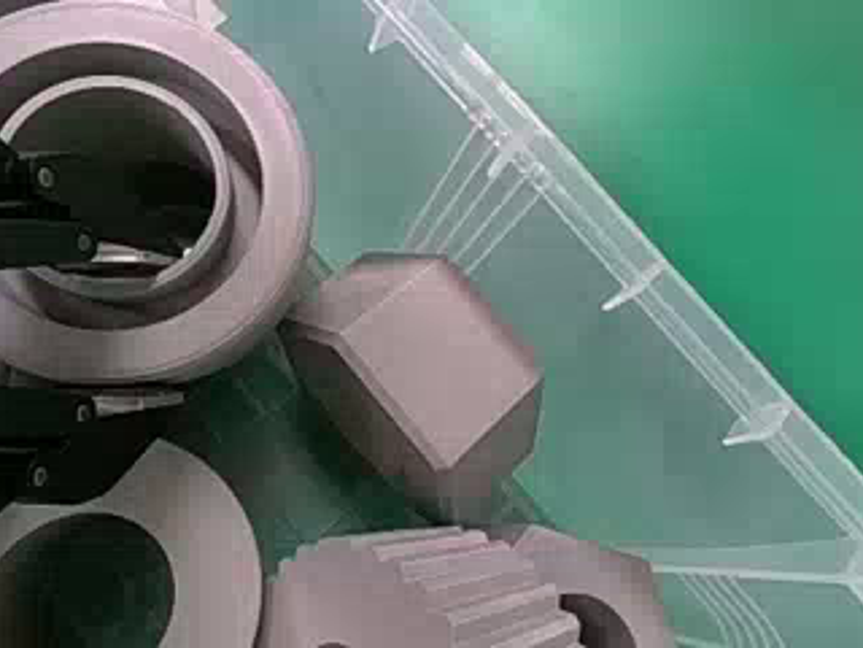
Input: Tell me how wide the gray block at 422,373 is. (in metres)
Output: Approx. 0.089 meters
